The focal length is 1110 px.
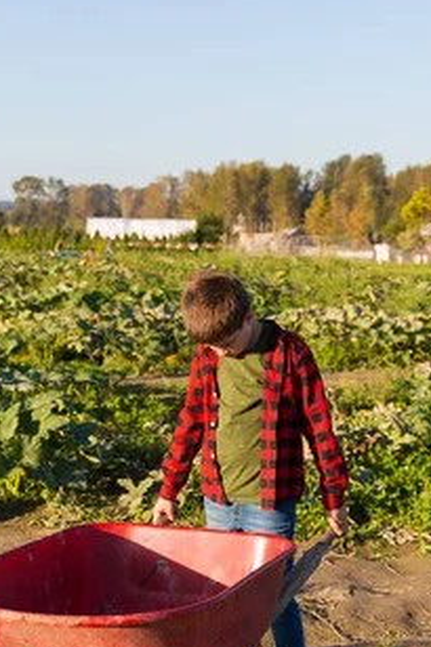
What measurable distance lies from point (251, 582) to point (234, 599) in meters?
0.11

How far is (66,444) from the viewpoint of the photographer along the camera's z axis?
24.3 feet

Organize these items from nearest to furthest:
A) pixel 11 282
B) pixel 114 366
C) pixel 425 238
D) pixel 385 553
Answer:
pixel 385 553
pixel 114 366
pixel 11 282
pixel 425 238

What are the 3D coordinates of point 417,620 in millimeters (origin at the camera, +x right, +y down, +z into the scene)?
(961, 1415, 5210)

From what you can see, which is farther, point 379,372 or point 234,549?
point 379,372

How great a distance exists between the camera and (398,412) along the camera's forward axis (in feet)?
27.0

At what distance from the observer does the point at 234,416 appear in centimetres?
401

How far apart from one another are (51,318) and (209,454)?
9.85 metres

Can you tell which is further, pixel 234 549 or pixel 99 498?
pixel 99 498

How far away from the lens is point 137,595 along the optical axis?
3.74m

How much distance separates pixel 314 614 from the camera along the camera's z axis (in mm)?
5224

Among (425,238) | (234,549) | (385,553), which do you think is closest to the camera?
(234,549)

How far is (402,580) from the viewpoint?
227 inches

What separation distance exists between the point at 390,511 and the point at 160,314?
7.47 meters

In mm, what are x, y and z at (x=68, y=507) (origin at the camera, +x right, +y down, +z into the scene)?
(-901, 1127, 6766)

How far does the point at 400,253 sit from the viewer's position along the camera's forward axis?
5150cm

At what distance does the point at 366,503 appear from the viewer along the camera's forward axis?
22.5ft

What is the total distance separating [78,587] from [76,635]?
936mm

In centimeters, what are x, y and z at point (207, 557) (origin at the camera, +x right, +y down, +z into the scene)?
(-3, 78, 368)

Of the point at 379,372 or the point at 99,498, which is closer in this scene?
the point at 99,498

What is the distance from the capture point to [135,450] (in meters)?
8.02

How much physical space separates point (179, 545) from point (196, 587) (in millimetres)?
152

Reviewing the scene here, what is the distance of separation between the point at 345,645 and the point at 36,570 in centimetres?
189
